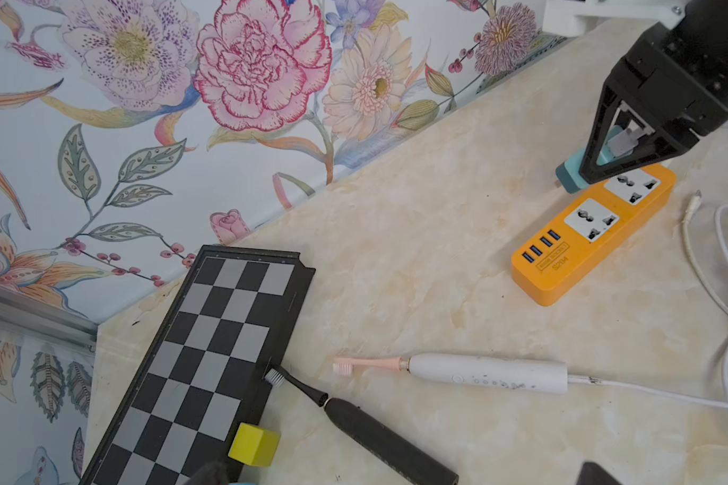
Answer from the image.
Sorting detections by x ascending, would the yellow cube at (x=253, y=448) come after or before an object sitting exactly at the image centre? before
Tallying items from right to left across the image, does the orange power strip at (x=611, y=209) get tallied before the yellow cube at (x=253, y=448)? yes
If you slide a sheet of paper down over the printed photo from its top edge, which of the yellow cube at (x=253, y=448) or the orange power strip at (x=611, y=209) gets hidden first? the orange power strip
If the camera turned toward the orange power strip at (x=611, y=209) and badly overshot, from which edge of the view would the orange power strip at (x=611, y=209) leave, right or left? left
